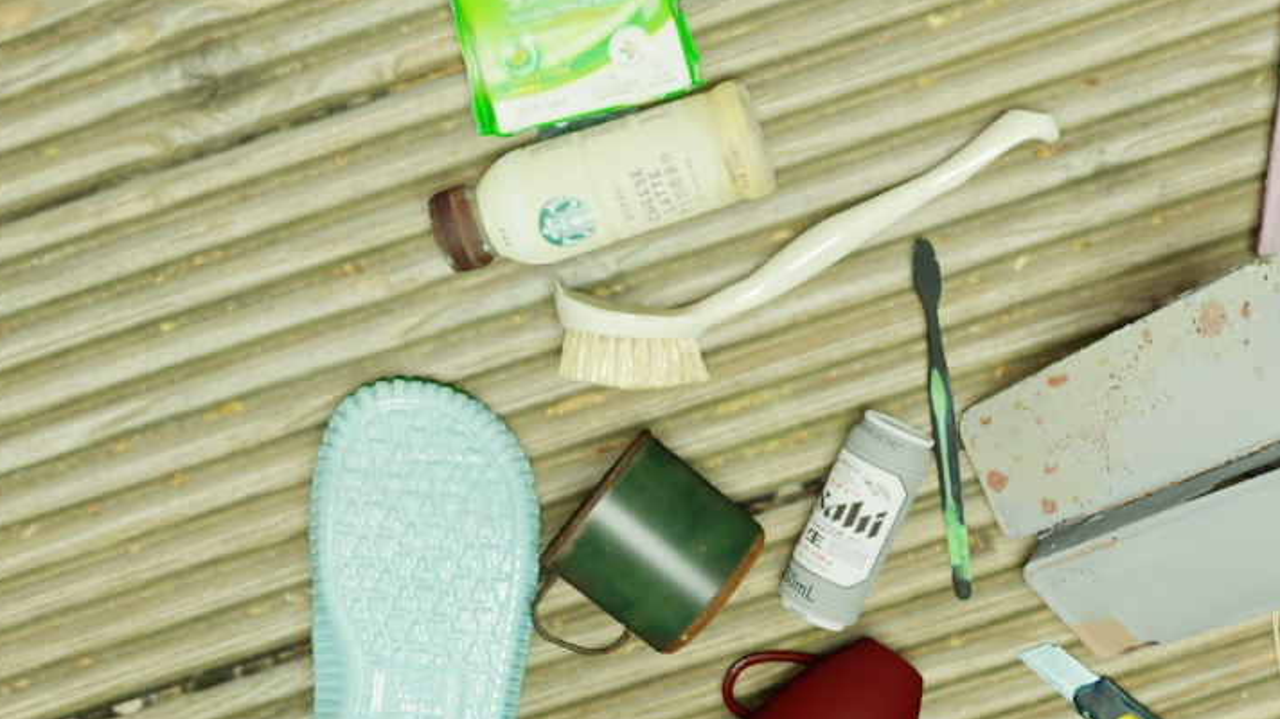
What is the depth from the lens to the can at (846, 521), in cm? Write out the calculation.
Opposite edges: (901, 421), (807, 621)
Real span parallel to the image plane: about 11.2 cm
Span in the image = sqrt((901 - 807)^2 + (621 - 421)^2) = 221 px
Focal length: about 1650 px
Distance = focal length * real span / span in the image = 1650 * 11.2 / 221 = 83.6 cm
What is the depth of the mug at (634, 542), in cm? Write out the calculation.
Opposite edges: (696, 470), (555, 644)
Real span parallel to the image plane: about 11.1 cm
Span in the image = sqrt((696 - 555)^2 + (644 - 470)^2) = 224 px
Distance = focal length * real span / span in the image = 1650 * 11.1 / 224 = 81.8 cm
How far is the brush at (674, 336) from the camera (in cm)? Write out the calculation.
Opposite edges: (562, 330), (1058, 139)
Real span parallel to the image plane: about 25.9 cm
Span in the image = sqrt((1058 - 562)^2 + (330 - 139)^2) = 532 px
Distance = focal length * real span / span in the image = 1650 * 25.9 / 532 = 80.3 cm
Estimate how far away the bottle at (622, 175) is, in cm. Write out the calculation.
Opposite edges: (436, 241), (763, 136)
Real span parallel to the image plane: about 16.5 cm
Span in the image = sqrt((763 - 436)^2 + (241 - 136)^2) = 343 px
Distance = focal length * real span / span in the image = 1650 * 16.5 / 343 = 79.4 cm
